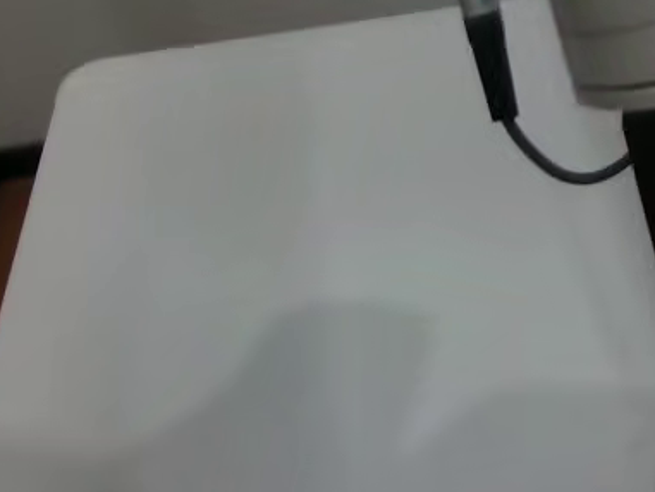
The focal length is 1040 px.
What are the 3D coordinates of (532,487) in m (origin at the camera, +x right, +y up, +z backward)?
(0.076, -0.090, -0.380)

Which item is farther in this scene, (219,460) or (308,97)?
(308,97)

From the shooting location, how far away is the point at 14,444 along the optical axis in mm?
449

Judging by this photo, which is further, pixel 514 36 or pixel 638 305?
pixel 514 36

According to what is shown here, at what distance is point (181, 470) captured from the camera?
419 millimetres

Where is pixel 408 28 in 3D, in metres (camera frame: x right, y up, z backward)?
(0.052, 0.138, -0.667)

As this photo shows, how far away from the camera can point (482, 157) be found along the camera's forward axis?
548mm

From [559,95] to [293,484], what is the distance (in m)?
0.290

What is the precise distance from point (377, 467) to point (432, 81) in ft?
0.935

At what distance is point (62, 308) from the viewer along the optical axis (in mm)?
511

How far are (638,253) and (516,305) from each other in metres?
0.065

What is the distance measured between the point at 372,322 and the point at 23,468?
156mm

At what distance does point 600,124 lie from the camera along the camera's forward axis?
553mm

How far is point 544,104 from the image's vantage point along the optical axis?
0.577m

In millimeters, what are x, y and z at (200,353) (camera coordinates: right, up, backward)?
(-56, -48, -470)

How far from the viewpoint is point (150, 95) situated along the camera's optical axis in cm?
65.0

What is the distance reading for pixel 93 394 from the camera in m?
0.461

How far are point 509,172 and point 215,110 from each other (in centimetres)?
18.9

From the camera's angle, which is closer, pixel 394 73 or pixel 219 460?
pixel 219 460

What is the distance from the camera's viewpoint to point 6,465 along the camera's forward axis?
0.441 m

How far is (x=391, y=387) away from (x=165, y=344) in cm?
11.0
